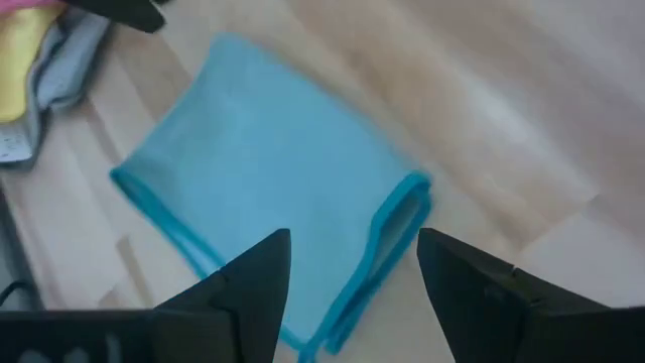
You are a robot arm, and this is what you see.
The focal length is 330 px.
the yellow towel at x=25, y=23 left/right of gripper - left
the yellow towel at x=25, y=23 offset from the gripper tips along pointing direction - 21.4 cm
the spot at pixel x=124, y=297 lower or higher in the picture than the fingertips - lower
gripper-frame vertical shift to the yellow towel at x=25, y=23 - up by 8.6 cm
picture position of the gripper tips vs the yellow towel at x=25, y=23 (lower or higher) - lower
